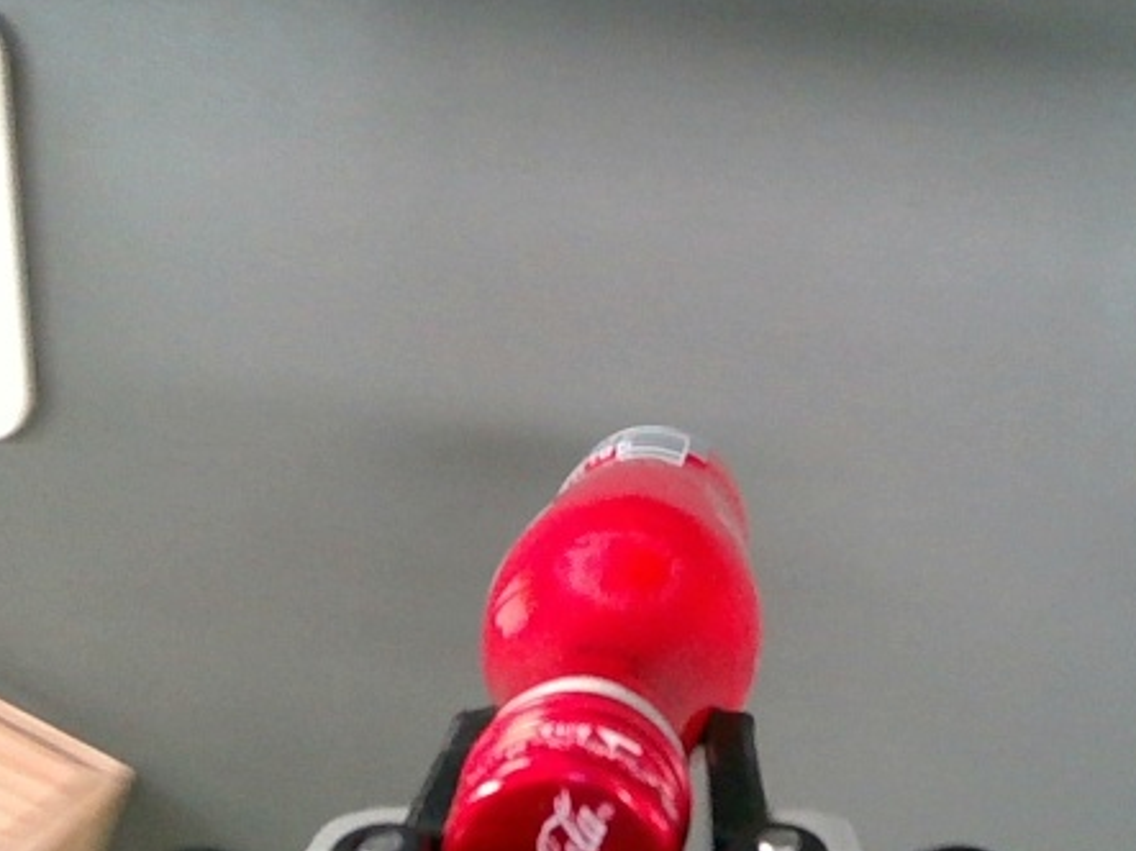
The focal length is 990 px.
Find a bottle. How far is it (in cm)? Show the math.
Position in the image: (621, 619)
Opposite edges: (485, 675), (705, 714)
Span in the image = sqrt((705 - 485)**2 + (714 - 675)**2) = 223 px
Real span ~ 3.6 cm
Distance from the camera = focal length * real span / span in the image = 990 * 3.6 / 223 = 16.0 cm
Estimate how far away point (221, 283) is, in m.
0.585
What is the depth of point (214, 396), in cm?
60.0
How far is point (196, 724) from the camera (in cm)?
64.6
